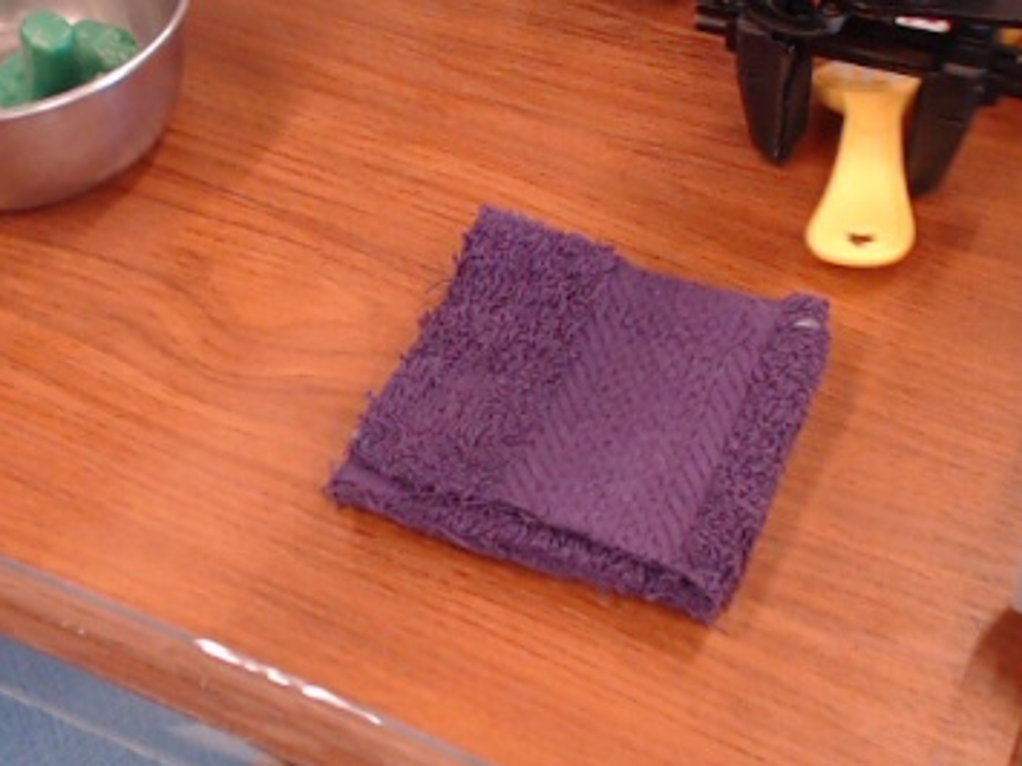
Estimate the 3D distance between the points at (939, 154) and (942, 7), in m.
0.045
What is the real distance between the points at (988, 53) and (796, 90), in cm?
6.4
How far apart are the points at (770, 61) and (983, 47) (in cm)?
5.9
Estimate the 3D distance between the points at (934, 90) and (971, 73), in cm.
1.2
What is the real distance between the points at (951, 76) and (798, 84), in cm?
5.9
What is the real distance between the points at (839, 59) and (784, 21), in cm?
1.9
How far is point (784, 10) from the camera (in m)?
0.500
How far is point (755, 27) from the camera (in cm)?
49.7
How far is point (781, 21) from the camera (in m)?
0.501
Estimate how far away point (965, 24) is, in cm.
48.5
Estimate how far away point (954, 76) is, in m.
0.479
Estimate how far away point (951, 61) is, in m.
0.480
